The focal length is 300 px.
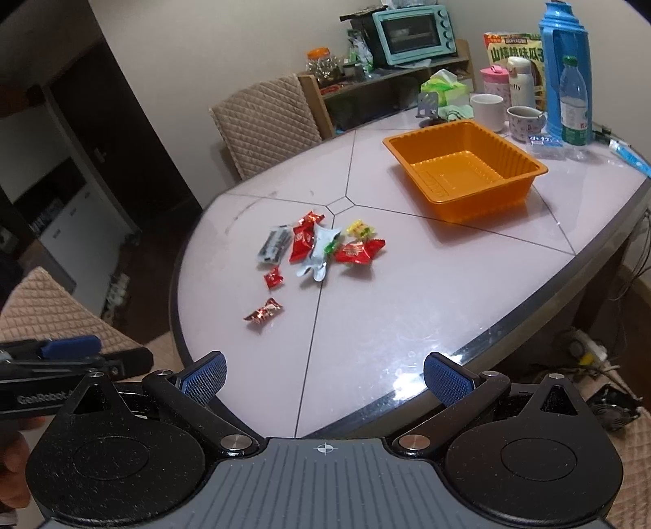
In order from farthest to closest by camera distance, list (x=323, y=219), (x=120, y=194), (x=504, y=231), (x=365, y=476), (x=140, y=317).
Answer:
1. (x=120, y=194)
2. (x=140, y=317)
3. (x=323, y=219)
4. (x=504, y=231)
5. (x=365, y=476)

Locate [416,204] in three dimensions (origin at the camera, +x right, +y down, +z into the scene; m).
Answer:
(0.158, -0.133, 0.504)

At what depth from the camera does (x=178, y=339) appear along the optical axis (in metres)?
0.47

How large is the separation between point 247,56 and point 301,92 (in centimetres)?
39.3

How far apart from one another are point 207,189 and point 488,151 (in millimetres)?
1509

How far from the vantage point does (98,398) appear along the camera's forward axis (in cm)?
6.7

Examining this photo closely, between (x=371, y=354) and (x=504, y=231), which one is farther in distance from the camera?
(x=504, y=231)

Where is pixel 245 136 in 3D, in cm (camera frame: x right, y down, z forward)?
(-36.9, -67.0, 126.7)

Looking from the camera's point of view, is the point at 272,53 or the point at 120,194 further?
the point at 120,194

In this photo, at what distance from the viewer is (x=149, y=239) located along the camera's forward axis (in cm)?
266.7

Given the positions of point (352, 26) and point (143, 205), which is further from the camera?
point (143, 205)

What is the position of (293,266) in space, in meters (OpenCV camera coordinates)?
(-0.053, -0.023, 0.497)

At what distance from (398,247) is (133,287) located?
2.41 m

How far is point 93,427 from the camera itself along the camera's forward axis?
0.162 feet

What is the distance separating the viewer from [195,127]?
4.454 ft

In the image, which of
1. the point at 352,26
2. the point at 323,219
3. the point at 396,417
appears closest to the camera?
the point at 396,417

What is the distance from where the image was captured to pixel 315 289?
0.45 metres

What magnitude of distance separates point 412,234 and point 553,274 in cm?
22.5

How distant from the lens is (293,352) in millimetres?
384

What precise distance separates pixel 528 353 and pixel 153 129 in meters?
1.80

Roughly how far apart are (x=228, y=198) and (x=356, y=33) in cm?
117.2

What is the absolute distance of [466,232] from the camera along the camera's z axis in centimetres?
42.3

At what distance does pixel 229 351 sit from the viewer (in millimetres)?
419
